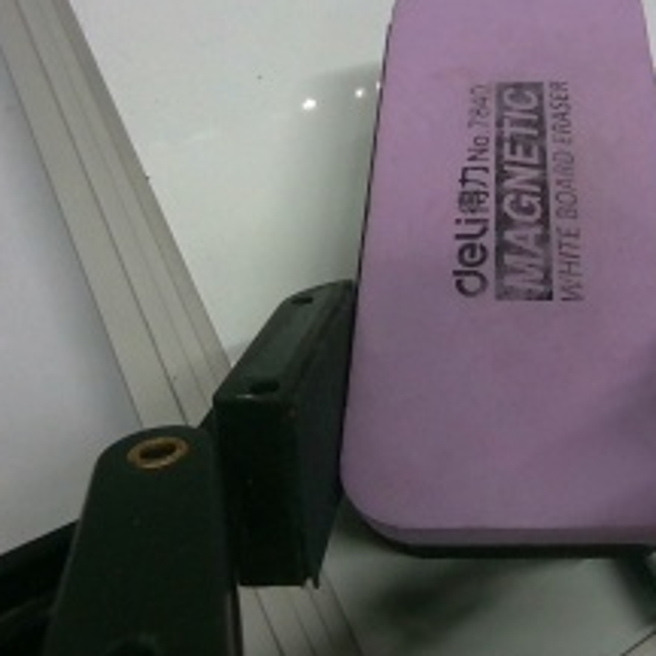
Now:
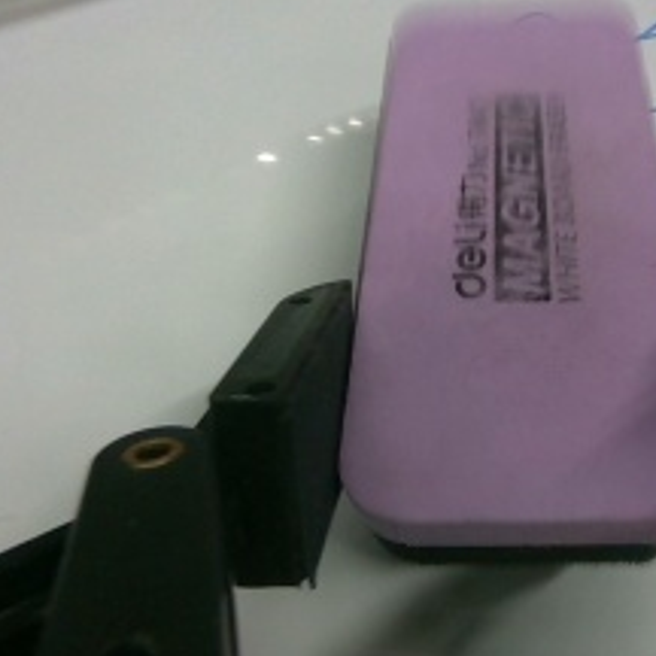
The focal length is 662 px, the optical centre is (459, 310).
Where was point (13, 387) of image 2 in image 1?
[255, 14]
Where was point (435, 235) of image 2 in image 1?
moved
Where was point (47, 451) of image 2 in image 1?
[281, 55]
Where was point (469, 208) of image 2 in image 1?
moved
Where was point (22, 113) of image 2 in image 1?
out of view
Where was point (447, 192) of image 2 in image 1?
moved
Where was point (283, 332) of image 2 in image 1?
on the gripper
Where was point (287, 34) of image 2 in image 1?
out of view
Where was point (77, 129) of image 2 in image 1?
out of view
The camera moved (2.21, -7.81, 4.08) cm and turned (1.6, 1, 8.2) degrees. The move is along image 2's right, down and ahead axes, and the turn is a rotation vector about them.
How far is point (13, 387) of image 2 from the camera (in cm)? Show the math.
Match in image 1: (255, 14)
Lens distortion: small
With the camera's turn undone = (255, 14) rotated by (-1.6, -1, -8.2) degrees = (206, 67)
Shift in y = 67 − 387 = -320 px
Pixels from centre = 67 − 310 = -243 px
Depth = (focal length × move down − pixels from centre × move ahead) ÷ shift = (662 × (-7.81) − (-243) × 4.08) ÷ (-320) = (-5170.22 − (-991.44)) ÷ (-320) = -4178.78 ÷ (-320) = 13.1 cm
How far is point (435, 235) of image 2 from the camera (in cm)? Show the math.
Match in image 1: it moved, so can't triangulate
Estimated depth ≈ 10.2 cm
